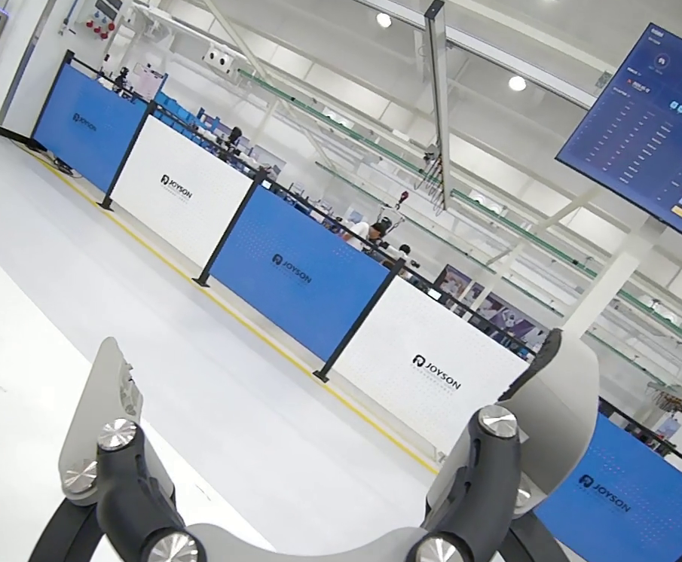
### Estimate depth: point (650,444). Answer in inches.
Around 99.6 inches.

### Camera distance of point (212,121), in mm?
Around 5481 millimeters.

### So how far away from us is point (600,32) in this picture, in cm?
Around 360.6 centimeters.

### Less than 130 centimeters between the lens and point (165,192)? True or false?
False.

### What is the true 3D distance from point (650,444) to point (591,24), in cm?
Around 374.7 centimeters.

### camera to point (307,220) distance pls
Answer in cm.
Around 298.9 centimeters.

